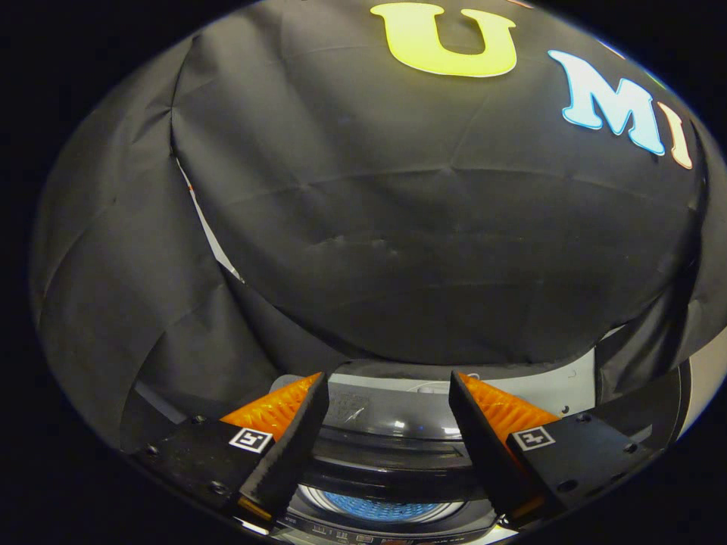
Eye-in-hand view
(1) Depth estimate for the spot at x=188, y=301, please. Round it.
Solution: 49 centimetres
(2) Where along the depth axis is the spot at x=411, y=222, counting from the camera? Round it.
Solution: 56 centimetres
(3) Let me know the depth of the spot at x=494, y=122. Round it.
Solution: 38 centimetres
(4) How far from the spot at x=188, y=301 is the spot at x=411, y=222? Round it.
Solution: 58 centimetres
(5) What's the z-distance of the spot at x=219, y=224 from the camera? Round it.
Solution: 51 centimetres
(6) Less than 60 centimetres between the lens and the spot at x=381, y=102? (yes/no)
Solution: yes
